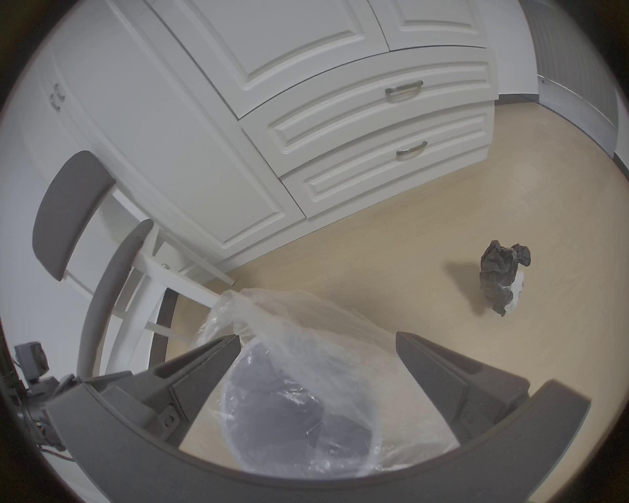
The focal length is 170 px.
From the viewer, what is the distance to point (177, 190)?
41.0cm

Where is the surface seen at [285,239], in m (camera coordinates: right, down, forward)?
(-0.111, -0.049, 0.660)

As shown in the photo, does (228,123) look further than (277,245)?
No

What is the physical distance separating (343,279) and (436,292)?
0.252m

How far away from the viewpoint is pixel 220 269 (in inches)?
29.20

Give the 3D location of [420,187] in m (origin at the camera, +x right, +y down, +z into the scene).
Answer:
(0.388, -0.237, 0.535)

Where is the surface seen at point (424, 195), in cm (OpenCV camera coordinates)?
(38.2, -19.7, 50.9)

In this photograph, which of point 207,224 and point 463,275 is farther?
point 207,224

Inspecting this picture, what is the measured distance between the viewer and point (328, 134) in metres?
0.367

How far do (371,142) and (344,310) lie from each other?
46.2 cm

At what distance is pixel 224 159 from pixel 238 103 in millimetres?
147

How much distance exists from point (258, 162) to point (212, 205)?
0.210 meters

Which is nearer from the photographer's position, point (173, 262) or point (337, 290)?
point (337, 290)

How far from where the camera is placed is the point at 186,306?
783mm

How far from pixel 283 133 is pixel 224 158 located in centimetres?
17.0

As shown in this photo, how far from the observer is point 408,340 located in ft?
0.247

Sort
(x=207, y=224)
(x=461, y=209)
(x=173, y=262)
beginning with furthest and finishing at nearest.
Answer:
(x=173, y=262) → (x=207, y=224) → (x=461, y=209)

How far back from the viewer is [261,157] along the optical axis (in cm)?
39.9

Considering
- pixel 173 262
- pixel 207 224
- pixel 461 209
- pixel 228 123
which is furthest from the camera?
pixel 173 262

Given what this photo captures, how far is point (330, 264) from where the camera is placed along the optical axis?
537 millimetres

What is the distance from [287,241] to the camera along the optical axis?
66.8 cm

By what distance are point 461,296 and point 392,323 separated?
179 mm

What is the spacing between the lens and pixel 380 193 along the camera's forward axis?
0.550m
